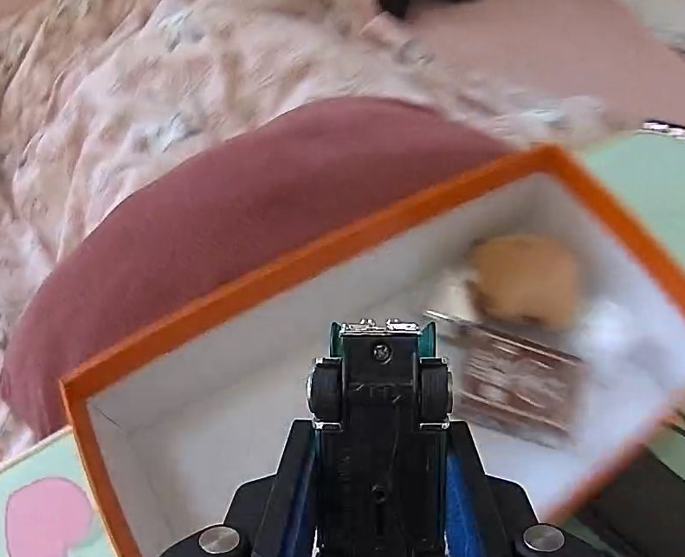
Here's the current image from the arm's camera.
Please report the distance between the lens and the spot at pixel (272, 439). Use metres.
0.234 metres
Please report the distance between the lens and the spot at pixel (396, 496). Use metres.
0.098 metres
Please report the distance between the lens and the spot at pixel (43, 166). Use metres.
0.531 metres
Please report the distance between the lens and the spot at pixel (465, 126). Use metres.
0.364 metres
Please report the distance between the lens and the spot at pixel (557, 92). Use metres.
0.670 metres
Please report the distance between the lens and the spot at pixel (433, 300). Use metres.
0.260 metres
